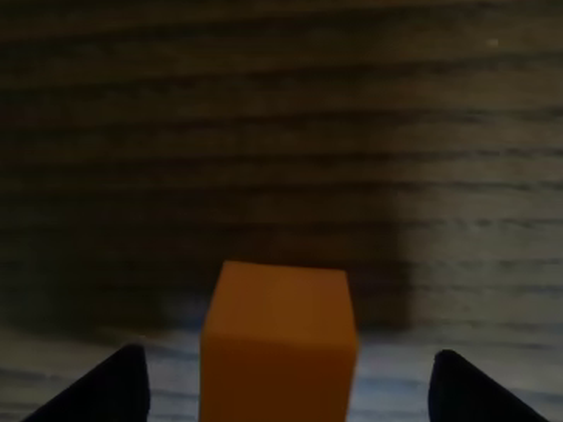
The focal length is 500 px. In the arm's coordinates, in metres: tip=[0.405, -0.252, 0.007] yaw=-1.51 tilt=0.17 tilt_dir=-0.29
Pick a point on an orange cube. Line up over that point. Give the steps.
Orange cube: pixel (279, 334)
Where the gripper would land: (284, 379)
Offset right in the image: about 0.000 m
Offset up in the image: about 0.017 m
Image right, in the arm's axes = (cos(yaw), sin(yaw)) = (cos(-1.51), sin(-1.51)) = (0.061, -0.998)
Image up, in the arm's axes = (-sin(yaw), cos(yaw)) = (0.998, 0.061)
Move = offset right * image right + offset up * image up = 0.000 * (0.061, -0.998) + 0.017 * (0.998, 0.061) = (0.017, 0.001) m
Target = tip + move = (0.405, -0.252) + (0.017, 0.001) = (0.422, -0.251) m
Length of the move = sqrt(0.017^2 + 0.001^2) = 0.017 m
Lined up before the move (within 0.02 m)? 0.017 < 0.02, so yes
